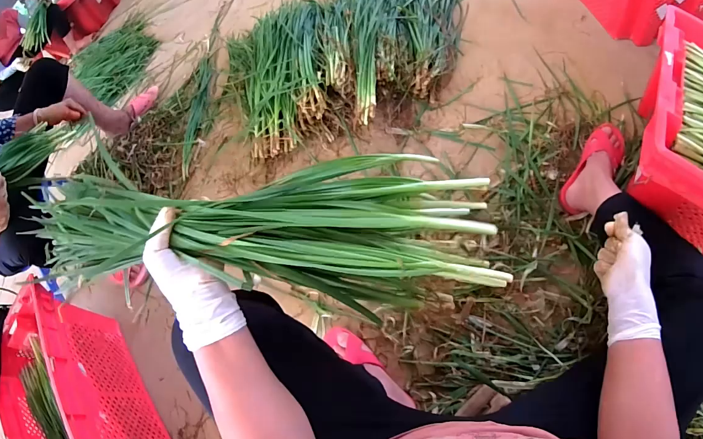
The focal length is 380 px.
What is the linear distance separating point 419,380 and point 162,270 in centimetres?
51.1

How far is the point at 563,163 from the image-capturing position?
0.707 metres

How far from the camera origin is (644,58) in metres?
0.785

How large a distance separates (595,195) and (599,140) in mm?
155

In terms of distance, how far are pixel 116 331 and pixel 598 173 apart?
3.910 feet

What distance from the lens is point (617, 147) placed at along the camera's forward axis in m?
0.658

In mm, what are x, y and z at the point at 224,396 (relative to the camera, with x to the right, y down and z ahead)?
(-124, 162, 315)

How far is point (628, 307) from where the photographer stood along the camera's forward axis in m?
0.329

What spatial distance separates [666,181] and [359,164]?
454 mm

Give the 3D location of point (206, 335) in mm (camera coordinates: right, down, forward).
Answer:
(-141, 107, 330)

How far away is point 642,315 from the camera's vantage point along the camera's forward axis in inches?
12.37

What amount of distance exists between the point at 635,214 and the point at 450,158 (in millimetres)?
402

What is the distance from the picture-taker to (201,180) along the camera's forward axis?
37.85 inches

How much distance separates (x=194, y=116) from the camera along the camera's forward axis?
1.031 metres

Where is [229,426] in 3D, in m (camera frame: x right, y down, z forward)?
(-0.123, 0.194, 0.311)

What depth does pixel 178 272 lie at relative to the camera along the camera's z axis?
1.081 ft

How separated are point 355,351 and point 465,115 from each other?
57.0 cm

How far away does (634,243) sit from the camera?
0.358 m
